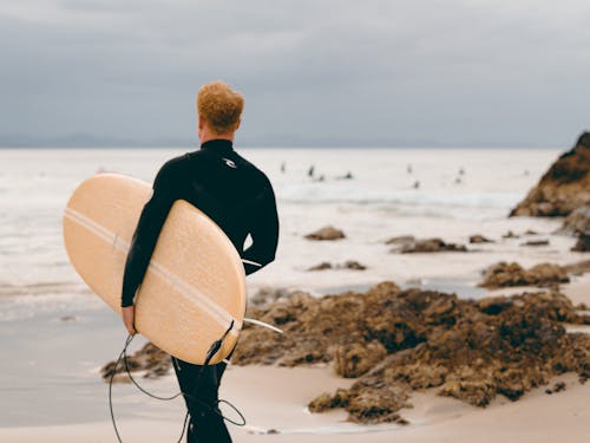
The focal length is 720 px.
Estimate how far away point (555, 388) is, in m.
5.465
